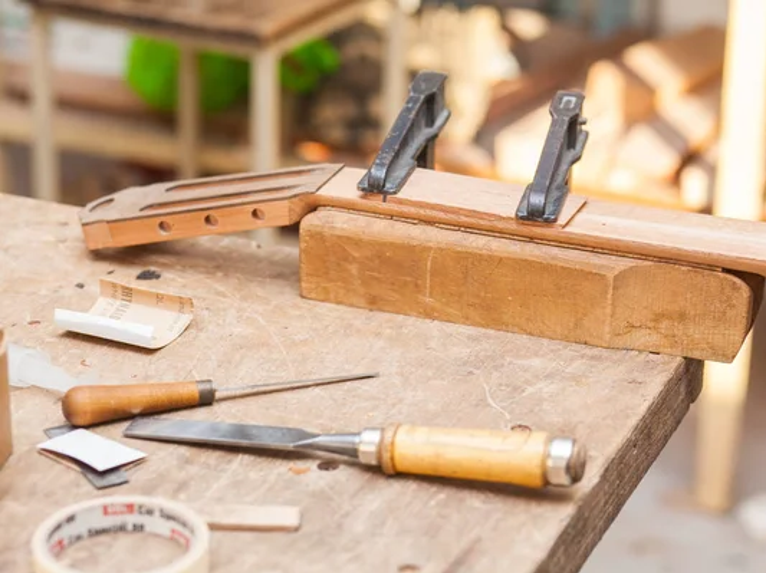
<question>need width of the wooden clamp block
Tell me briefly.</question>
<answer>To grasp the wooden clamp block, the gripper must open about 0.05 metres.</answer>
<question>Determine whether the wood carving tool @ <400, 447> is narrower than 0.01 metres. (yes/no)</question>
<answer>No</answer>
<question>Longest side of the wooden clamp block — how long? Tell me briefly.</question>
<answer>The longest measurement of the wooden clamp block is around 0.28 metres.</answer>
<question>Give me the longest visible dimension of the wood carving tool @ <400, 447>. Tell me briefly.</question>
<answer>The estimated length of the wood carving tool @ <400, 447> is 0.25 metres.</answer>
